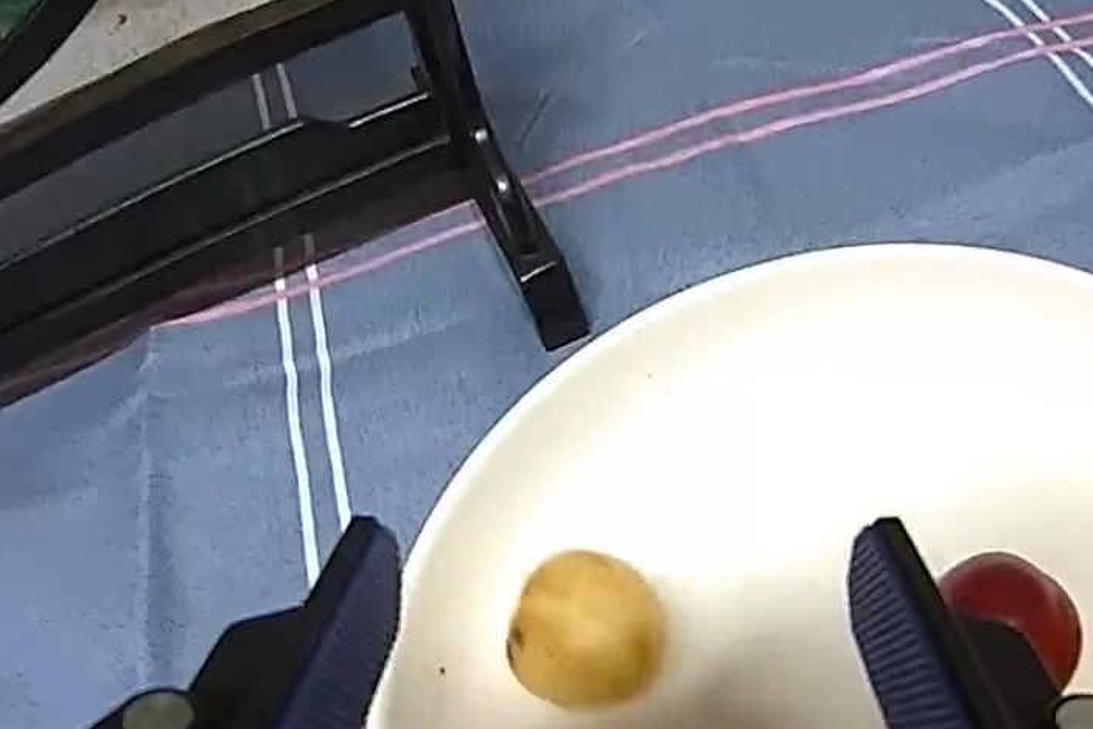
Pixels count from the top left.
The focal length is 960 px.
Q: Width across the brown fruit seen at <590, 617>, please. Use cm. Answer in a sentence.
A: The true width of the brown fruit seen at <590, 617> is 3.6 cm.
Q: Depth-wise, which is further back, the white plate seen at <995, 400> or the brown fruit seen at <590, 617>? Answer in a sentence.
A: Checking the white plate seen at <995, 400> against the brown fruit seen at <590, 617>, the farther from the camera turns out to be the white plate.
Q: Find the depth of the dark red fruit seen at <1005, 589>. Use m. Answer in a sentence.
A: Measured from the camera, the dark red fruit seen at <1005, 589> is 0.193 m away.
